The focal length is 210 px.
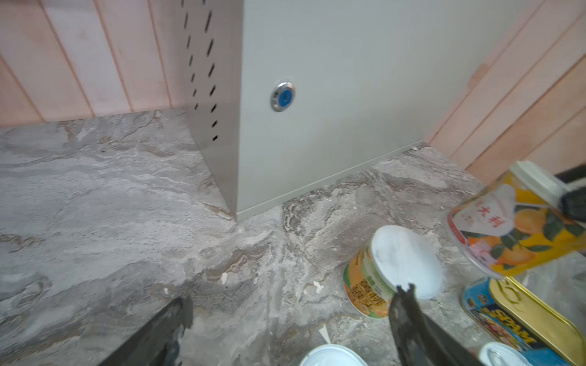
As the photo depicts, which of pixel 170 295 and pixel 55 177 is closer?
pixel 170 295

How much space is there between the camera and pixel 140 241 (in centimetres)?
25.8

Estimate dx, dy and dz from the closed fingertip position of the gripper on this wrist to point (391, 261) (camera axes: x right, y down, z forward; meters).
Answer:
(0.107, 0.019, 0.115)

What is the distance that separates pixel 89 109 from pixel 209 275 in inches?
16.11

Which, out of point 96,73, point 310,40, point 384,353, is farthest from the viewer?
point 96,73

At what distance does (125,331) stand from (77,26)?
0.435 meters

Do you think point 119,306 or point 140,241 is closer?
point 119,306

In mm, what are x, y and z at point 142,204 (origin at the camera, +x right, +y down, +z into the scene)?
(-204, 21, 290)

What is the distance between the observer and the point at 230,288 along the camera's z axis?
0.243 m

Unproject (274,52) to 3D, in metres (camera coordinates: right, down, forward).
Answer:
(-0.010, -0.101, 0.163)

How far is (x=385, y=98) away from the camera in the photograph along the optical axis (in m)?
0.309

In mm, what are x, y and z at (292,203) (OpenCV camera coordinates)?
(8, 24, 344)

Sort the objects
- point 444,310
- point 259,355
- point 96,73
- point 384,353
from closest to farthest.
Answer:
point 259,355, point 384,353, point 444,310, point 96,73

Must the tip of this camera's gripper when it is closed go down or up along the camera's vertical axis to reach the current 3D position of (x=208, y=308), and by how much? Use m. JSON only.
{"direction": "down", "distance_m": 0.073}

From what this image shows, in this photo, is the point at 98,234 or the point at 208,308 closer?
the point at 208,308

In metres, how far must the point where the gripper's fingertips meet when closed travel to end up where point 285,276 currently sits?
0.181

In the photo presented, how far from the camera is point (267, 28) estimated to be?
14.8 cm

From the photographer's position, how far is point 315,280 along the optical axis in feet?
0.887

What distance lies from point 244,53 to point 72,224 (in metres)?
0.290

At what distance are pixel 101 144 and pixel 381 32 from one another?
435mm

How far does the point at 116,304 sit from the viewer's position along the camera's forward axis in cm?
21.3

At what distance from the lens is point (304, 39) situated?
170mm

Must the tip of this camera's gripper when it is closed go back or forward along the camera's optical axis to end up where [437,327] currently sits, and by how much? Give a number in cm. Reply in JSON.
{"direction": "back", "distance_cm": 2.2}

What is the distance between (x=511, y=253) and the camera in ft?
0.509

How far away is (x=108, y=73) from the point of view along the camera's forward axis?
38.4 centimetres

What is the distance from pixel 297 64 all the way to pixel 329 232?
22.5 cm

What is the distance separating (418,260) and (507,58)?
576 mm
